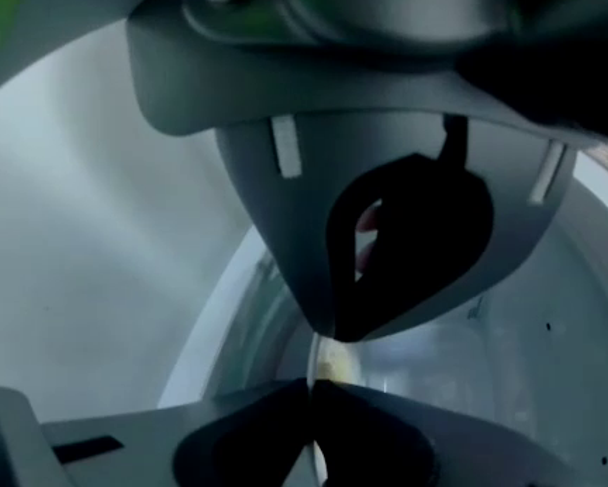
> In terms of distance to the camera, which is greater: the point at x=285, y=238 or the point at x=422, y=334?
point at x=422, y=334
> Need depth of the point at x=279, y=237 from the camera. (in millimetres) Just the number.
71
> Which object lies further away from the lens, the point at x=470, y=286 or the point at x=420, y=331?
point at x=420, y=331
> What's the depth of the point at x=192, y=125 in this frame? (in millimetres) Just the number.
48
